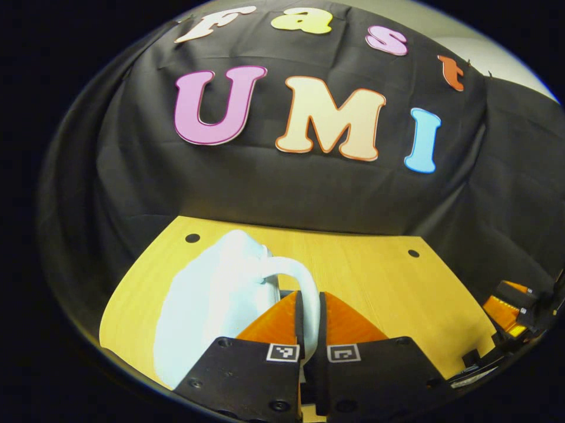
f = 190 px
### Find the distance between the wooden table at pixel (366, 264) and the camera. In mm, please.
I'd estimate 585 mm.

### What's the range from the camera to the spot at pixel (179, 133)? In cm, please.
Estimated at 54 cm.

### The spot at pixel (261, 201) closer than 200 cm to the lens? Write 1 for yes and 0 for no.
1

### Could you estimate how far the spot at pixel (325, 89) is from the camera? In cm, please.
It's 46 cm away.

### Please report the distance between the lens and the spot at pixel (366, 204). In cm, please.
It's roughly 67 cm from the lens.

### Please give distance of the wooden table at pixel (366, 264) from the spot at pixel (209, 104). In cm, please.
roughly 82 cm

